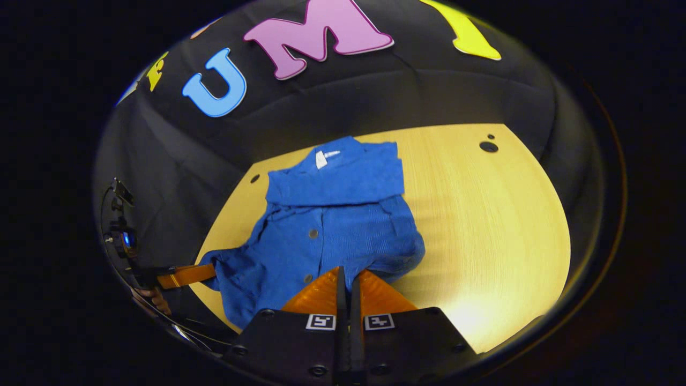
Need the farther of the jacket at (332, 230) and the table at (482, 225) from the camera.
jacket
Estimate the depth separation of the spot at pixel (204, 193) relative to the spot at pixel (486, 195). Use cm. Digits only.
48.0
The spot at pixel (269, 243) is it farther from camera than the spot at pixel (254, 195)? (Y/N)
N.
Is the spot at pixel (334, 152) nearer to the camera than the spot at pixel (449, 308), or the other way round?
spot at pixel (449, 308)
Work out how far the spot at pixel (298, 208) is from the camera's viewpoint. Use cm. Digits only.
37.3
